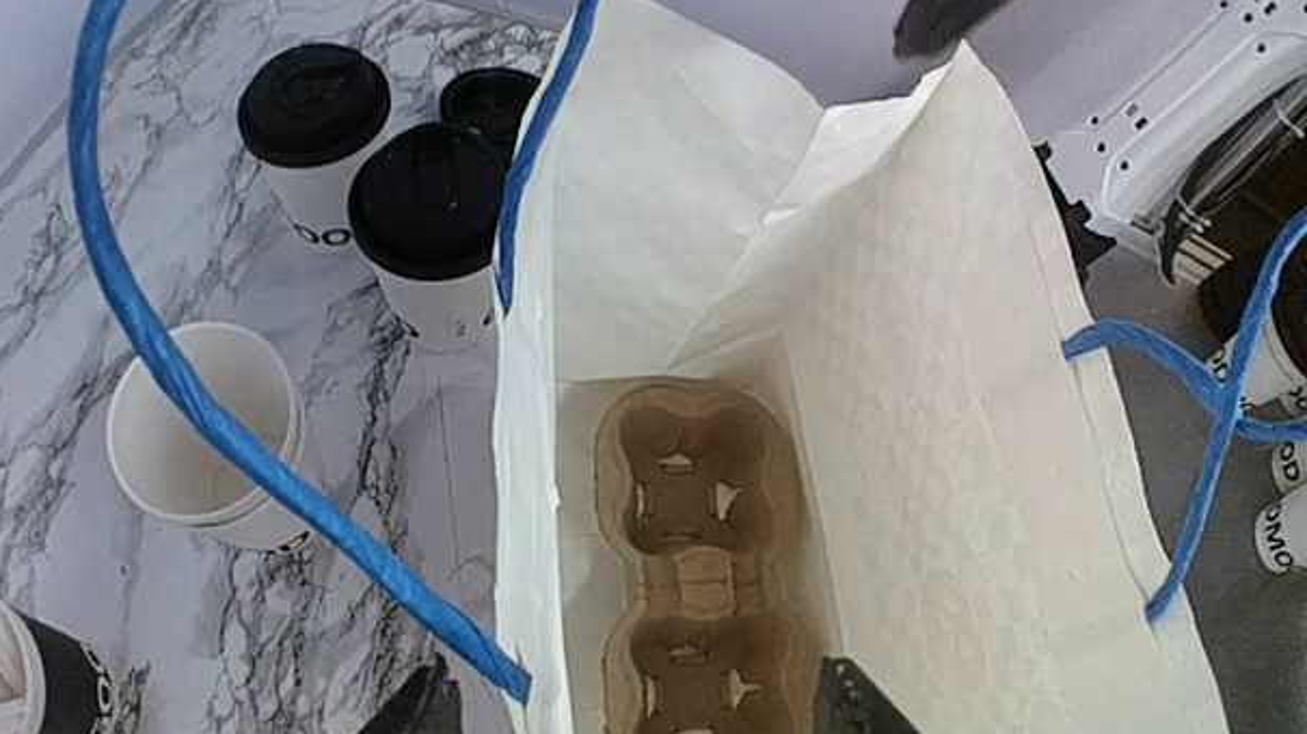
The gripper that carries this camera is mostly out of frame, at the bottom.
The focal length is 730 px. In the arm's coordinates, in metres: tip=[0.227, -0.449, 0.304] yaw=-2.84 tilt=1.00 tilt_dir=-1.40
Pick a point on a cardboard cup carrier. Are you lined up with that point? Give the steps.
Cardboard cup carrier: at (681, 620)
Where the gripper would land if it went straight down: (536, 718)
Offset right in the picture ≈ 0.068 m
Offset up in the picture ≈ 0.049 m
Picture right, in the arm's axes = (cos(yaw), sin(yaw)) = (cos(-2.84), sin(-2.84)) = (-0.955, -0.297)
Picture up, in the arm's axes = (-sin(yaw), cos(yaw)) = (0.297, -0.955)
Move = offset right × picture right + offset up × picture up = 0.068 × (-0.955, -0.297) + 0.049 × (0.297, -0.955) = (-0.050, -0.067) m
Goal = tip + move = (0.227, -0.449) + (-0.050, -0.067) = (0.177, -0.516) m
Length of the move = √((-0.050)² + (-0.067)²) = 0.084 m
Lined up (within 0.02 m)? 0.084 ≥ 0.02, so no
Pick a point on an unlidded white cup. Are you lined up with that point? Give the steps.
Unlidded white cup: at (167, 454)
Where the gripper would land if it went straight down: (536, 718)
Offset right in the picture ≈ -0.180 m
Offset up in the picture ≈ 0.098 m
Picture right, in the arm's axes = (cos(yaw), sin(yaw)) = (cos(-2.84), sin(-2.84)) = (-0.955, -0.297)
Picture up, in the arm's axes = (-sin(yaw), cos(yaw)) = (0.297, -0.955)
Move = offset right × picture right + offset up × picture up = -0.180 × (-0.955, -0.297) + 0.098 × (0.297, -0.955) = (0.201, -0.040) m
Goal = tip + move = (0.227, -0.449) + (0.201, -0.040) = (0.428, -0.489) m
Length of the move = √(0.201² + (-0.040)²) = 0.205 m
Lined up (within 0.02 m)? 0.205 ≥ 0.02, so no
